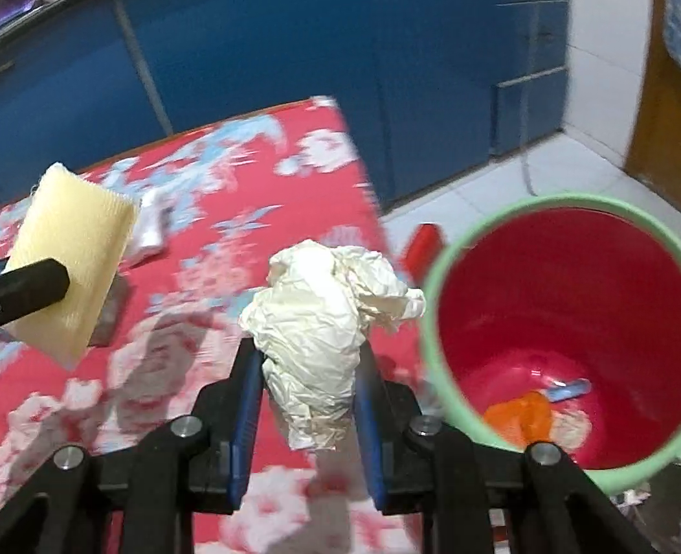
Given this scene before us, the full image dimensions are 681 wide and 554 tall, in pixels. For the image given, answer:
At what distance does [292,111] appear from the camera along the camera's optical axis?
0.426 m

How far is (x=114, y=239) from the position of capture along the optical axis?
0.160 metres

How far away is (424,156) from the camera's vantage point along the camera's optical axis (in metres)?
1.009

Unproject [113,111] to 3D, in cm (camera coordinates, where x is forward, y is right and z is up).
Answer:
(58.1, -40.2, 29.2)

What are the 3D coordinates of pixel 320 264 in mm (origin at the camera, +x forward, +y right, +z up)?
(112, -6, 3)

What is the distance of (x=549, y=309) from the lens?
39.6 cm

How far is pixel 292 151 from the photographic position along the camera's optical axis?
0.366 m

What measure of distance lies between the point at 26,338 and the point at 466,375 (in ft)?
1.441

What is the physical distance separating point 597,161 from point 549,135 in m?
0.205

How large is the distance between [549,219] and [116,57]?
680 millimetres

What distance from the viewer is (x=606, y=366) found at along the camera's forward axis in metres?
0.373

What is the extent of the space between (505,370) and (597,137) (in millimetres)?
1119

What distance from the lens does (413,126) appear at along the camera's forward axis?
0.928 m

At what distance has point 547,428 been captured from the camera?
1.215ft

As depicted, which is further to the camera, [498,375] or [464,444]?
[498,375]

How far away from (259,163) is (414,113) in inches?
26.16

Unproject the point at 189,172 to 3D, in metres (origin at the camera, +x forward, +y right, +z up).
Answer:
(0.378, -0.154, 0.107)

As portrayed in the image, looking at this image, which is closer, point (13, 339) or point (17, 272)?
point (17, 272)

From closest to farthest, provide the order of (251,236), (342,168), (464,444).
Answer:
(464,444) < (251,236) < (342,168)

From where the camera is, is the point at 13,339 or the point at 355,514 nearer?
the point at 355,514

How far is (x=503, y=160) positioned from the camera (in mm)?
1164

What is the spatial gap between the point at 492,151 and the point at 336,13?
684mm

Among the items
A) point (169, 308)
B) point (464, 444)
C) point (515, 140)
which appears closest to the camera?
point (464, 444)
